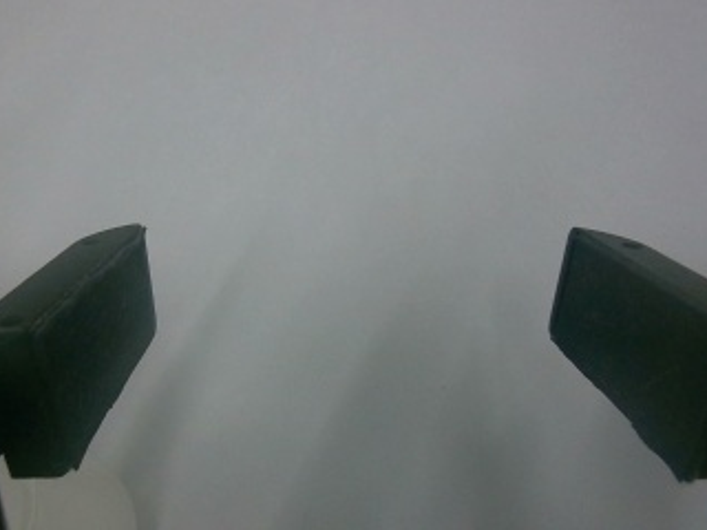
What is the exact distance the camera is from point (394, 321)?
14.4 centimetres

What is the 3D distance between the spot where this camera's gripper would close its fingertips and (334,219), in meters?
0.060

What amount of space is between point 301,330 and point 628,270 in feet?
0.302

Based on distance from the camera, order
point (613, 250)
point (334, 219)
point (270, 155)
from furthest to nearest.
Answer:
point (270, 155), point (334, 219), point (613, 250)

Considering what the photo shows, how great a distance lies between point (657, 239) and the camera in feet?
0.466

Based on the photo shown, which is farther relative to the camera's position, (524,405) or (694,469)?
(524,405)

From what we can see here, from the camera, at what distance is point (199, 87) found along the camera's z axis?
0.219 metres

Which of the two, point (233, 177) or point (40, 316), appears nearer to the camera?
point (40, 316)

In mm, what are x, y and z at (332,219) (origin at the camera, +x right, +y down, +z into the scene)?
(-8, -16, 167)

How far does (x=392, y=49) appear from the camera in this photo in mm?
205

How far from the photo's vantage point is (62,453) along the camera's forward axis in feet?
0.214

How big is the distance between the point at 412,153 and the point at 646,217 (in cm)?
7.6

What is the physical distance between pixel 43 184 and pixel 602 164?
22.5 cm

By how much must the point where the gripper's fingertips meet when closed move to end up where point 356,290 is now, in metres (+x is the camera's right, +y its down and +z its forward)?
(0.004, 0.013, 0.044)

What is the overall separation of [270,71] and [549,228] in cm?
13.9

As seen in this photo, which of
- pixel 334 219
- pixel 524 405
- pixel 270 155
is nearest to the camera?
pixel 524 405

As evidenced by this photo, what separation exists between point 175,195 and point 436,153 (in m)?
0.102

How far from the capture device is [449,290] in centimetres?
14.6

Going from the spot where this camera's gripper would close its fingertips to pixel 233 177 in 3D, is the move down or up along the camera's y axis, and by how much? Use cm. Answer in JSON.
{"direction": "up", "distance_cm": 3.0}

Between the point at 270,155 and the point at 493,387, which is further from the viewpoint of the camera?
the point at 270,155

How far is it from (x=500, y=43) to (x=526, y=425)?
0.148 metres

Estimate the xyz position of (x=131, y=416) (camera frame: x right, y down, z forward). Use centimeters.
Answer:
(-6.9, 4.7, 14.4)

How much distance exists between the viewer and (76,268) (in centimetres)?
7.6

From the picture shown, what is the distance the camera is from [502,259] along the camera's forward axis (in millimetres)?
148

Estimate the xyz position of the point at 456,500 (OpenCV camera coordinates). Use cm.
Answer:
(2.5, 5.7, 11.8)

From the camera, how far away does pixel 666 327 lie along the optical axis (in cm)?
7.6

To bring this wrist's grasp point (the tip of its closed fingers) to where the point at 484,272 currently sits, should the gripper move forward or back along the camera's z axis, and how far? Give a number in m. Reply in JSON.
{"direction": "forward", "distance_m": 0.039}
